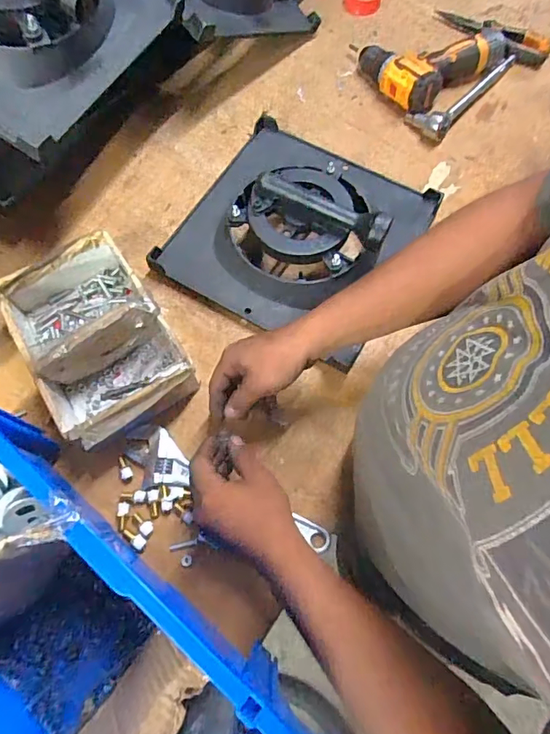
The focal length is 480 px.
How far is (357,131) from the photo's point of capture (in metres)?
0.743

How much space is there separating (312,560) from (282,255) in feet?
1.154

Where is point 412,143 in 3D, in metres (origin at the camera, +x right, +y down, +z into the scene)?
(0.211, -0.343, 0.720)

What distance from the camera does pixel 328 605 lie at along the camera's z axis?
1.318ft

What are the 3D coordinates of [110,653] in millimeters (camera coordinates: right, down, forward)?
(-162, 280, 498)

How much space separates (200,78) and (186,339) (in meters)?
0.470

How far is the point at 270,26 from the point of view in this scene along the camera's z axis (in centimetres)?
71.6

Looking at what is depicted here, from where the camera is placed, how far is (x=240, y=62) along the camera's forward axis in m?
0.788

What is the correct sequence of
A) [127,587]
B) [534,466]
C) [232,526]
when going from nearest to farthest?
[534,466], [127,587], [232,526]

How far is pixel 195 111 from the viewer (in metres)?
0.766

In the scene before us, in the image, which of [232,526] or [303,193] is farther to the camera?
[303,193]

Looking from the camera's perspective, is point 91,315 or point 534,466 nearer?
point 534,466

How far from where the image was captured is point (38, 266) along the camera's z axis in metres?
0.568

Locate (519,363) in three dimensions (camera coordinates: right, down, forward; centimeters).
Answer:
(13.6, -0.3, 26.9)

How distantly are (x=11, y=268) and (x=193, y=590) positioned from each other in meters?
0.479

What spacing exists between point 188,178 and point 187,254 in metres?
0.145

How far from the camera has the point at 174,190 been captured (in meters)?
0.700

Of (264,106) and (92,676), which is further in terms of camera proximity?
(264,106)

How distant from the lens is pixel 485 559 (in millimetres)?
236

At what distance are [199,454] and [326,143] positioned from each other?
0.526 m

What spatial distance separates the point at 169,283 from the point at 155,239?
78 millimetres

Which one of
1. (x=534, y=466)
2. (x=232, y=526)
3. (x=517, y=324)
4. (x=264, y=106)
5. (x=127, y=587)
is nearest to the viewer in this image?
(x=534, y=466)

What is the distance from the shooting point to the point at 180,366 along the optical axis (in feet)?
1.733
